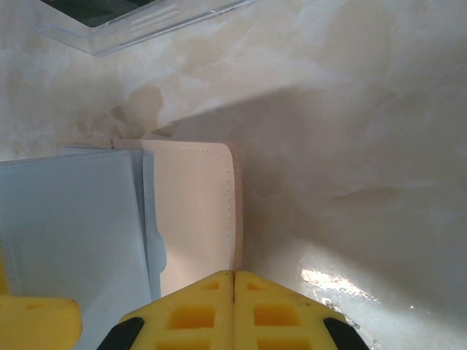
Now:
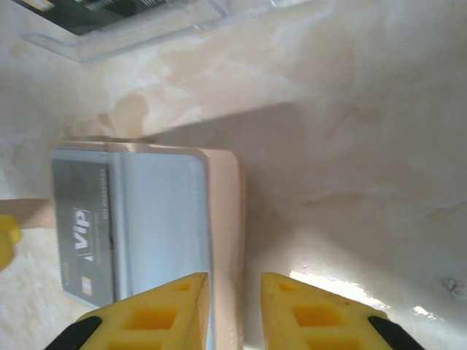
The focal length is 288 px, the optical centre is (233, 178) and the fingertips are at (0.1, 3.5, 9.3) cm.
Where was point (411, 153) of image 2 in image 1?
[458, 142]
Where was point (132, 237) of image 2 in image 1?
[148, 234]
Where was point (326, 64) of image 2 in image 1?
[358, 46]
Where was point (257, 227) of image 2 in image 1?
[279, 225]
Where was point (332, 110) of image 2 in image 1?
[364, 97]
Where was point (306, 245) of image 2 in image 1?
[334, 245]
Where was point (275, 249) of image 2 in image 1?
[299, 248]
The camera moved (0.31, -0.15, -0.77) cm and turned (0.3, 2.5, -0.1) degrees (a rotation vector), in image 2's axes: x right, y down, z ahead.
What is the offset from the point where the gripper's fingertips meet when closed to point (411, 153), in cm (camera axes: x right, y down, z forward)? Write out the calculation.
In image 1: (458, 142)
Lens distortion: small
Without the rotation = (458, 142) rotated by (-0.3, -2.5, 0.1) degrees = (438, 145)
Disparity in x = 438 - 411 = 27 px
Pixels from centre = 438 - 233 = 205 px
Depth = (focal length × move right - pixels from centre × move ahead) / disparity = (288 × 0.31 - 205 × (-0.77)) / 27 = (89.28 - (-157.85)) / 27 = 247.13 / 27 = 9.2 cm
Right of the camera = (x - centre x) × depth / focal length = (411 - 233) × 9.2 / 288 = 5.7 cm
Down from the camera = (y - centre y) × depth / focal length = (153 - 178) × 9.2 / 288 = -0.8 cm
From the fingertips = (right, down, depth) - fingertips = (5.7, -0.8, 9.2) - (0.1, 3.5, 9.3) = (5.6, -4.3, -0.1) cm
Would closing now pinch that exact spot? no
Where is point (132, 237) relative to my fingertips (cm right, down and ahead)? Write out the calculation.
In image 1: (148, 234)
Lens distortion: small
Without the rotation = (148, 234) rotated by (-0.3, -2.5, 0.1) degrees = (134, 236)
Disparity in x = 134 - 132 = 2 px, too small to triangulate
Estimated depth ≈ 13.5 cm
Right of the camera = (x - centre x) × depth / focal length = (132 - 233) × 13.5 / 288 = -4.7 cm
Down from the camera = (y - centre y) × depth / focal length = (237 - 178) × 13.5 / 288 = 2.8 cm
From the fingertips = (right, down, depth) - fingertips = (-4.7, 2.8, 13.5) - (0.1, 3.5, 9.3) = (-4.8, -0.7, 4.2) cm
Would closing now pinch that exact spot? no
